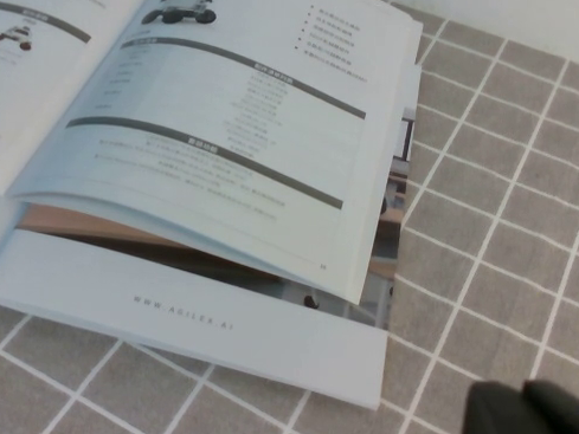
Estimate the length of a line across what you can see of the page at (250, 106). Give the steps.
True span: about 20.0 cm
Edge pixels: (107, 62), (392, 150)
Span in pixels = sqrt((392 - 107)^2 + (150 - 62)^2) = 298 px
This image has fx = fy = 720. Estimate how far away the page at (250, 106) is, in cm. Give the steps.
Distance = focal length * true span / span in pixels = 720 * 20.0 / 298 = 48.3 cm
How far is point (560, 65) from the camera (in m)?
0.566
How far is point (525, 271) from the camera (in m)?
0.433
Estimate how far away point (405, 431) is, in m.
0.360
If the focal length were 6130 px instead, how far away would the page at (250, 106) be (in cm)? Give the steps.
Distance = focal length * true span / span in pixels = 6130 * 20.0 / 298 = 411.4 cm
